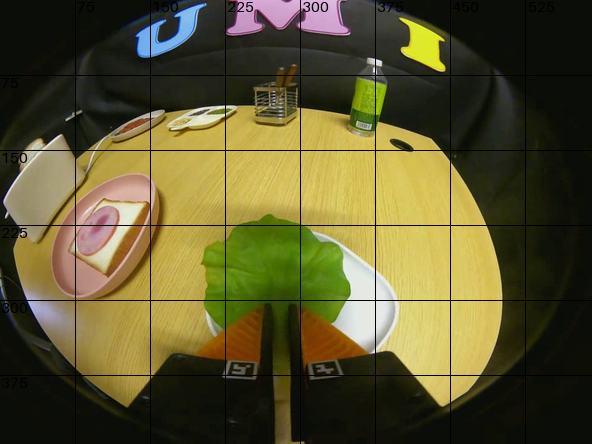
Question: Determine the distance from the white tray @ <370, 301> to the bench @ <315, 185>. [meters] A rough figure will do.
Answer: Approximately 0.18 m.

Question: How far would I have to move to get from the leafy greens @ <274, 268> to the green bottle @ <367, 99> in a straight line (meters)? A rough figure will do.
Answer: Approximately 0.38 m.

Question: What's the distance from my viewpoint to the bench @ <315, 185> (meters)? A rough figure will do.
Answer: Approximately 0.26 m.

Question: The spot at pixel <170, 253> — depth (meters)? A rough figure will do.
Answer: Approximately 0.18 m.

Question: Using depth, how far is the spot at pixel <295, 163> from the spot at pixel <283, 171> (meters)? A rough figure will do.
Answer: Approximately 0.03 m.

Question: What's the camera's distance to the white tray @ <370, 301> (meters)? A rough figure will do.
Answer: Approximately 0.16 m.

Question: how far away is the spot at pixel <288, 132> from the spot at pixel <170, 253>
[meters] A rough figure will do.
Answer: Approximately 0.33 m.

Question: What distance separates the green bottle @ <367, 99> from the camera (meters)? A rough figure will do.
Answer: Approximately 0.30 m.

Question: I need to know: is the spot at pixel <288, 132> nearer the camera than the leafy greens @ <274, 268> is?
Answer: No.

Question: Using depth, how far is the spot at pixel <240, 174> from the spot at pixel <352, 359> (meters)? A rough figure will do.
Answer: Approximately 0.28 m.

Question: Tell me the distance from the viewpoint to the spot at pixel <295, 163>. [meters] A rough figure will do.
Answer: Approximately 0.30 m.

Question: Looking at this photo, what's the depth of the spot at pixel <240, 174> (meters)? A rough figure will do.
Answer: Approximately 0.27 m.

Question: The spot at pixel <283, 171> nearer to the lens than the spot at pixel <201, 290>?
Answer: No.

